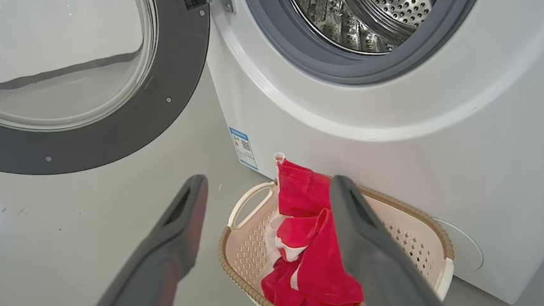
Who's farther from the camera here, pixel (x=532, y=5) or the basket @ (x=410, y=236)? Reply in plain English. Looking at pixel (x=532, y=5) and the basket @ (x=410, y=236), the one further back is the basket @ (x=410, y=236).
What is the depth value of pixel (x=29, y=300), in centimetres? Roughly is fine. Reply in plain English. Pixel (x=29, y=300) is at a depth of 63 cm.
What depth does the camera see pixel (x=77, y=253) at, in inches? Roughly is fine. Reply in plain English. Along the camera's viewing axis, pixel (x=77, y=253) is 27 in out.
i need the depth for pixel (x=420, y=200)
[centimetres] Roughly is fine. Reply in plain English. Pixel (x=420, y=200) is at a depth of 44 cm.
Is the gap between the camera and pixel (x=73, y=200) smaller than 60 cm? no
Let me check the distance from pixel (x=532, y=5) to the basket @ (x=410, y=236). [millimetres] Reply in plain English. The distance separating pixel (x=532, y=5) and the basket @ (x=410, y=236) is roughly 316 mm.
